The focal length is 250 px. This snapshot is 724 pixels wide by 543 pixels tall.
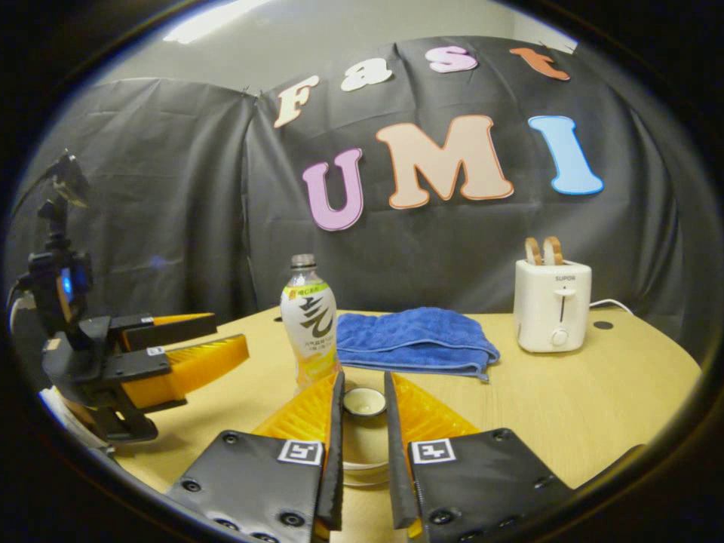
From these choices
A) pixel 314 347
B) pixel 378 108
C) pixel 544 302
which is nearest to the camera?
pixel 314 347

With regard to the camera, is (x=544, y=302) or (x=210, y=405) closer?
(x=210, y=405)

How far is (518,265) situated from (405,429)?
0.483 m

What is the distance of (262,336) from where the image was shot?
564 mm

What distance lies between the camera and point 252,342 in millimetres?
520

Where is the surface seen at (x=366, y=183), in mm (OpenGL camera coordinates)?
(16, 341, -772)

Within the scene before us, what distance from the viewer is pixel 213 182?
0.960 meters

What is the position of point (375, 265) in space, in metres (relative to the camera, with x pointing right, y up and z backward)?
(0.044, 0.024, -0.797)

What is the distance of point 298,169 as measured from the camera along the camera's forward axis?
92.5 centimetres

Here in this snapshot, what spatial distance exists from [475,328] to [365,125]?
83.9 centimetres

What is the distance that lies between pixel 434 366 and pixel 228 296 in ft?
3.261

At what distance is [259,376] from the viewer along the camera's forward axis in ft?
1.146

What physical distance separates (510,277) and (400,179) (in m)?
0.474

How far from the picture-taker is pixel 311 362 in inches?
9.59

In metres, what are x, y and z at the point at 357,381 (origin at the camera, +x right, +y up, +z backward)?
(-0.007, -0.190, -0.332)

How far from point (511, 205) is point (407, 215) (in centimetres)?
31.9

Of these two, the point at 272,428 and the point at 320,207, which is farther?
the point at 320,207

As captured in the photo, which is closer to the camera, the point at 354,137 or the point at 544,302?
the point at 544,302

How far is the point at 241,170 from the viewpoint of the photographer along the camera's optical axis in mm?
1088

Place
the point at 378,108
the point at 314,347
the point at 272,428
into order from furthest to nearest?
the point at 378,108
the point at 314,347
the point at 272,428

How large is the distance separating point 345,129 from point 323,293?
0.858m

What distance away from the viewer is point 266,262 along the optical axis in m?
1.065

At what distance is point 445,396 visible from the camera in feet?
0.875
